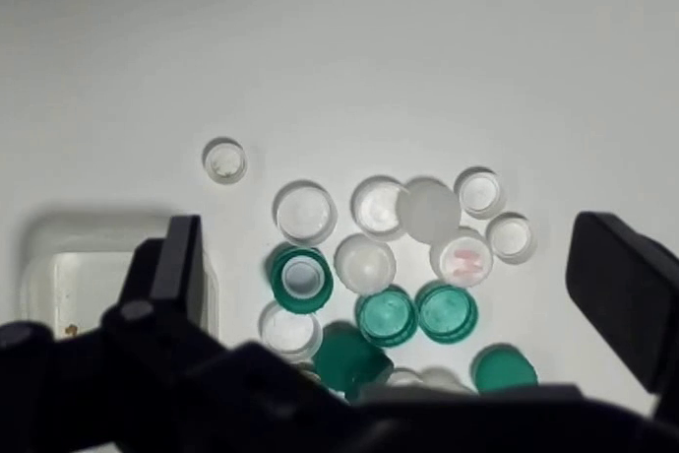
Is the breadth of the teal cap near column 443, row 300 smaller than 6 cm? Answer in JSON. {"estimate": true}
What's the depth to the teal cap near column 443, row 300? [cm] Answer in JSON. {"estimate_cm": 47.2}
